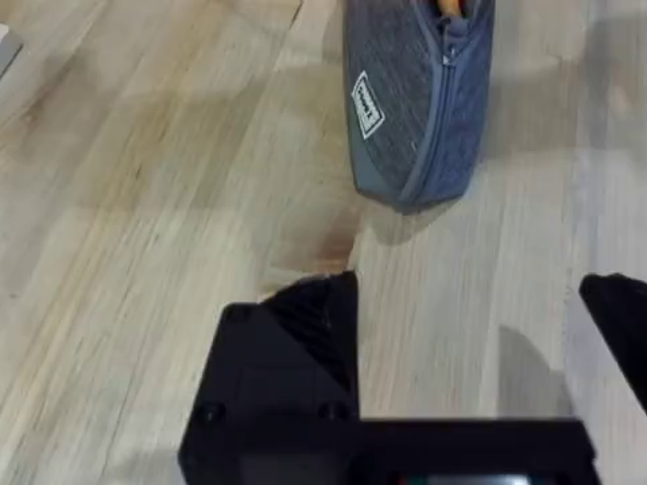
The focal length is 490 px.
Less than 54 cm from the camera: is that where the bag at (414,100) is? True or false? Answer: true
What's the camera depth reading for the surface at (310,187), in cm? Answer: The depth is 32.5 cm.
Determine whether the surface at (179,39) is located at a distance greater than 20 cm from the camera. True or false? Answer: true
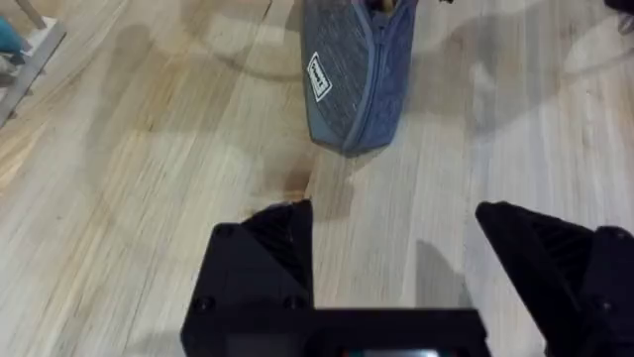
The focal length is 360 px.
Less than 30 cm from the camera: is that where the surface at (543,261) is? True or false? Answer: true
What's the camera depth reading for the bag at (349,73), in cm? Answer: The depth is 27.0 cm.
Determine whether the surface at (400,325) is located at a distance greater than 10 cm from the camera. True or false? Answer: false
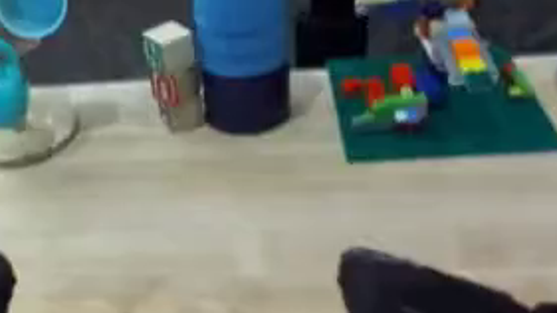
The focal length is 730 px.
Less than 77 cm from the camera: is that where the surface at (40,276) is? True or false? Answer: true
What's the camera depth reading for the surface at (238,143), in cm? Answer: The depth is 60.2 cm.
Determine whether the surface at (502,175) is located at a distance greater than 100 cm from the camera. True or false? Answer: false
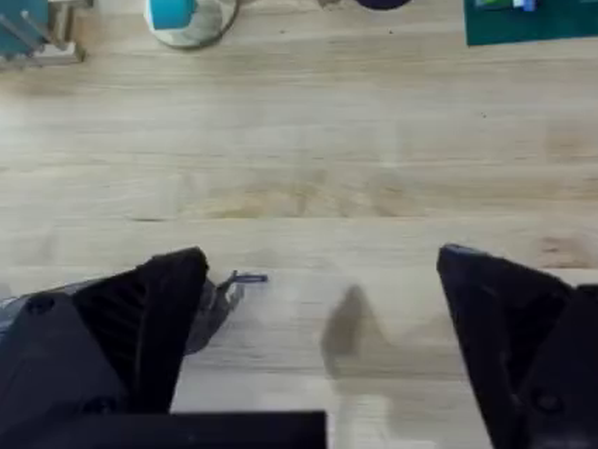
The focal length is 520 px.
Less than 80 cm from the camera: is that where the surface at (296,135) is? True or false? Answer: true
What's the camera depth reading for the surface at (470,169), in cm? Answer: The depth is 44.7 cm.
Determine whether the surface at (237,300) is located at a distance greater than 79 cm from the camera. True or false? Answer: false
